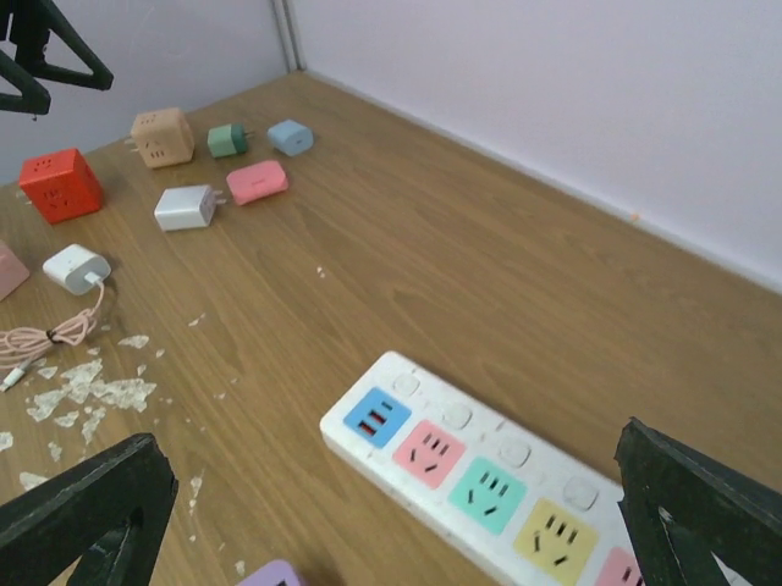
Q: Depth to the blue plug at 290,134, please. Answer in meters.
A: Looks like 0.605 m.
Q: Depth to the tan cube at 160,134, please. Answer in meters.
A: Looks like 0.598 m.
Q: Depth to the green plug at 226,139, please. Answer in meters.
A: Looks like 0.619 m.
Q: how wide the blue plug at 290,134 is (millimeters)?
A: About 52 mm across.
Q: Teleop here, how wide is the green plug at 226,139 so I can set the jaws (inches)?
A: 2.0 in or so.
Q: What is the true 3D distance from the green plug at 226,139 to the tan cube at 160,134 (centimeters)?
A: That's roughly 7.9 cm.
